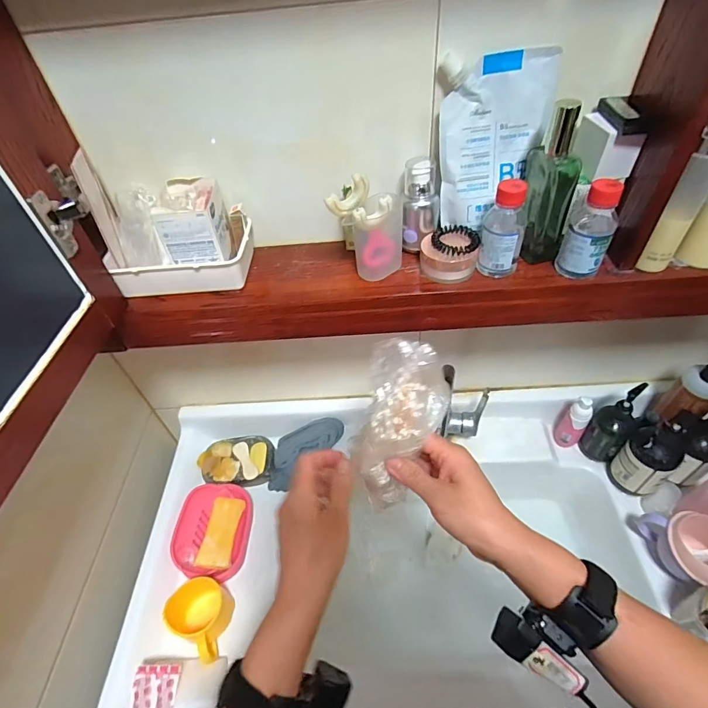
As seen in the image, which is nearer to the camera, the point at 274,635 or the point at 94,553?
the point at 274,635

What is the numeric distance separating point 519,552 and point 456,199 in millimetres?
361

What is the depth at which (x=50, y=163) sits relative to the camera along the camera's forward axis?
1.379 feet

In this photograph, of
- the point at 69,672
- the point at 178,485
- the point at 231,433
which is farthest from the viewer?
the point at 231,433

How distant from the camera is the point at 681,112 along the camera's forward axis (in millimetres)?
367

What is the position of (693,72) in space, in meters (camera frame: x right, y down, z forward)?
(0.285, -0.237, 0.349)

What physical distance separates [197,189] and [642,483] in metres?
0.783

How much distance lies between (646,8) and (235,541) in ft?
2.752

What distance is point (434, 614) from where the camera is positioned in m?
0.743

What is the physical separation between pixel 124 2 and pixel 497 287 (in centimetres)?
47.3

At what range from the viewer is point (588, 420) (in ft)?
2.370

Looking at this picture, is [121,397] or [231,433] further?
[231,433]

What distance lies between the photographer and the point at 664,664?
0.297 metres

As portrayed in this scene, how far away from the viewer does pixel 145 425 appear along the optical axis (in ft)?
2.644

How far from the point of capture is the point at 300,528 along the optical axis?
350mm

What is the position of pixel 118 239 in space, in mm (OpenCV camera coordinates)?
(-280, -136, 495)

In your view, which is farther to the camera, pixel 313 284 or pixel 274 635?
pixel 313 284

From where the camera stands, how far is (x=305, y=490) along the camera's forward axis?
1.244 feet

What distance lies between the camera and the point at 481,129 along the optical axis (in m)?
0.438

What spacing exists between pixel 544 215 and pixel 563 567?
0.346 meters

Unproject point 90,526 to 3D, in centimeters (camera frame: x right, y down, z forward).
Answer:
(-42.5, 27.8, 67.2)

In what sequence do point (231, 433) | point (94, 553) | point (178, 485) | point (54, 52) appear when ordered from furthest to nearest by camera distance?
1. point (231, 433)
2. point (178, 485)
3. point (94, 553)
4. point (54, 52)

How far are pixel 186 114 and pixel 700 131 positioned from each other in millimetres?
510
